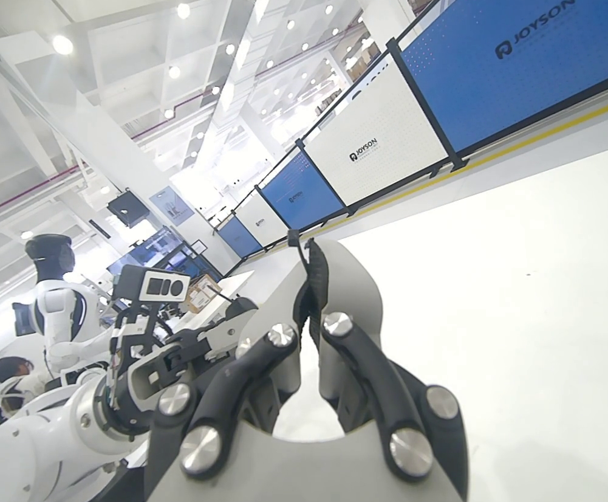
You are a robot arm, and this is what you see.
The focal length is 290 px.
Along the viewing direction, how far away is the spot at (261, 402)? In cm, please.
8
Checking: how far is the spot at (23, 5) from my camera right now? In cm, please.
397
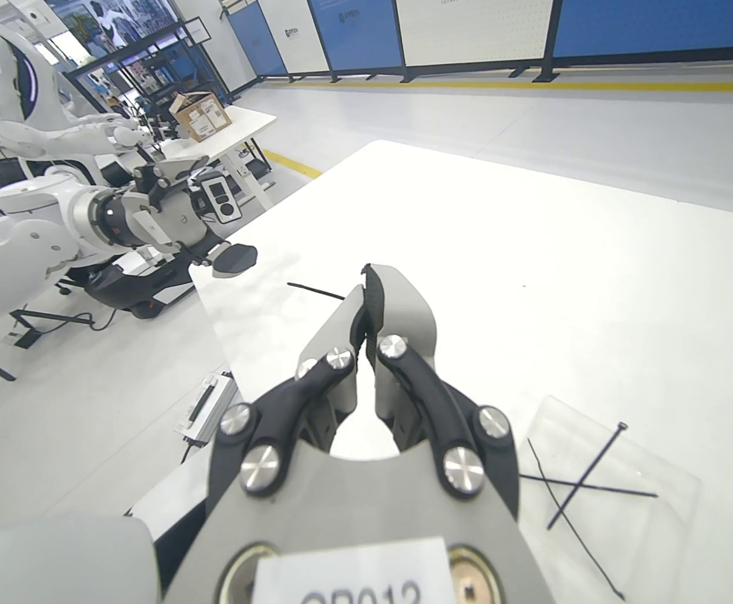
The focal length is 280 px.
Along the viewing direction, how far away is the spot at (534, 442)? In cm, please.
24
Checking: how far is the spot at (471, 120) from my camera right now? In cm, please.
172
